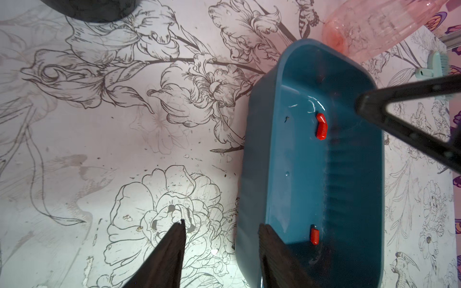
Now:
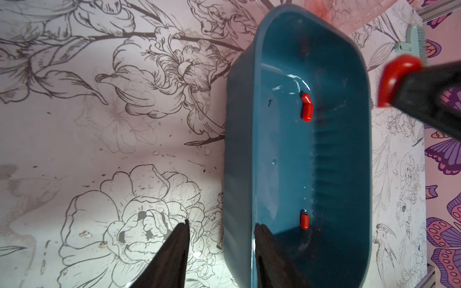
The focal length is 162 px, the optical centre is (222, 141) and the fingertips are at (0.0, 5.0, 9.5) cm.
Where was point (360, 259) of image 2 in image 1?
[372, 281]
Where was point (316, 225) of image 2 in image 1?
[327, 242]
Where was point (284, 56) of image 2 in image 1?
[302, 80]
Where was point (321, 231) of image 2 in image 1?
[332, 248]
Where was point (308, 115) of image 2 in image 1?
[322, 134]
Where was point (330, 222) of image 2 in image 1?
[341, 239]
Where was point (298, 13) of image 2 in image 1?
[314, 46]
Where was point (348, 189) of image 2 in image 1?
[360, 207]
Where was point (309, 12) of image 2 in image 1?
[324, 45]
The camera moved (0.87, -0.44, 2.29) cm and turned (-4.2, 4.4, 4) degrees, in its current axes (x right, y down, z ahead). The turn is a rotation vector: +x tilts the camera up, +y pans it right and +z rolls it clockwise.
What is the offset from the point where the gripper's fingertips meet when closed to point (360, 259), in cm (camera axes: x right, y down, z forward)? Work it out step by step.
In image 1: (372, 281)
Lens distortion: small, but non-square pixels can throw off triangulation
Depth ~ 17.4 cm
Right of the camera ~ 15.0 cm
Down from the camera ~ 11.9 cm
From the fingertips = (right, down, depth) - fingertips = (15.0, 11.9, 17.4) - (0.0, 5.0, 9.5) = (15.0, 6.9, 7.9) cm
If I closed now, would that point be between the fingertips? no
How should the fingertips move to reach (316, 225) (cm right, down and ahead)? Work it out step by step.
In image 1: (327, 242)
Lens distortion: small, but non-square pixels can throw off triangulation
Depth ~ 21.6 cm
Right of the camera ~ 12.6 cm
Down from the camera ~ 10.5 cm
From the fingertips = (right, down, depth) - fingertips = (12.6, 10.5, 21.6) - (0.0, 5.0, 9.5) = (12.6, 5.5, 12.1) cm
If I closed now, would that point be between the fingertips? no
